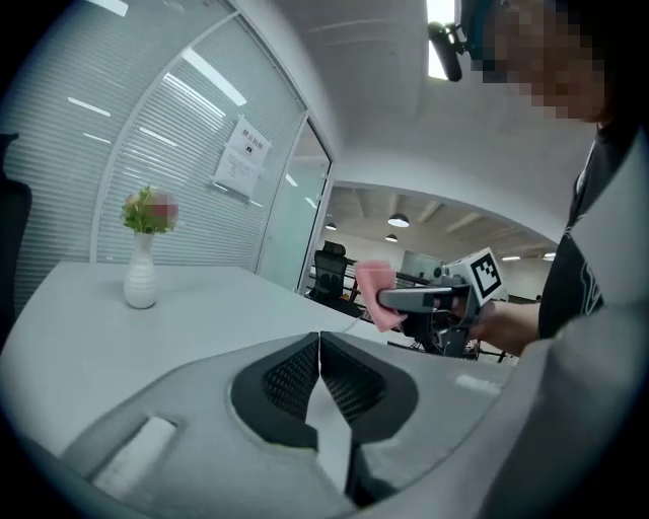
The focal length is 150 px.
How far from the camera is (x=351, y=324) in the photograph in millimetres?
608

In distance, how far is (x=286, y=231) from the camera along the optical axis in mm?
1729

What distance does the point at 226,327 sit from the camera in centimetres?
36.1

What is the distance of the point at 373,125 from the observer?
2.15m

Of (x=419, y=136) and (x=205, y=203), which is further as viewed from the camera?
(x=419, y=136)

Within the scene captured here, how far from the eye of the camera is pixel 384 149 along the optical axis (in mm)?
2084

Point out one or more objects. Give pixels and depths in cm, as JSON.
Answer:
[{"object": "cloth", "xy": [372, 290], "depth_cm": 21.4}]

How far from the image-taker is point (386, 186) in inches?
79.88

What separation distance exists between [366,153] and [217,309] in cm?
279.7

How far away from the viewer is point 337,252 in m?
2.12

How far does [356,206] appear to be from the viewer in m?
4.30

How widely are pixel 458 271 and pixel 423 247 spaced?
14.089 ft

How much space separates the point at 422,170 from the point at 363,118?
1.54 meters

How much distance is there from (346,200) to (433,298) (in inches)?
178.73

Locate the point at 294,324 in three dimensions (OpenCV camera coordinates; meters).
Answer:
(-0.099, 0.230, 0.495)

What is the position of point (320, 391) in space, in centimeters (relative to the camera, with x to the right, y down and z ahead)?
(-0.5, 27.1, 25.1)

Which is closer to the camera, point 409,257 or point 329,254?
point 329,254
